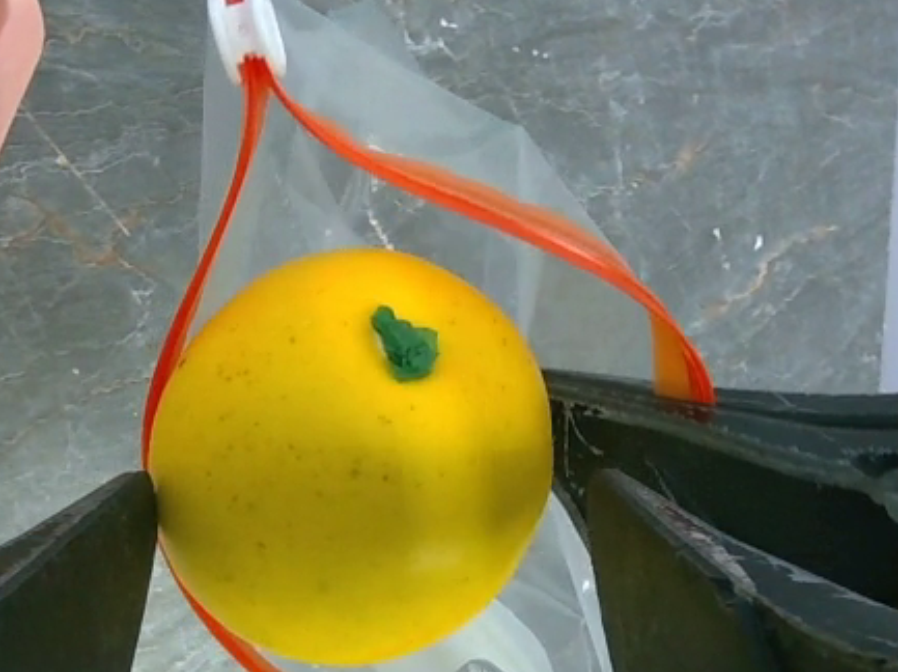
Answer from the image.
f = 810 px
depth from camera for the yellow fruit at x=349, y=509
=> It's 13.0 centimeters away.
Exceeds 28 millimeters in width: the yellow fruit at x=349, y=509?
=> yes
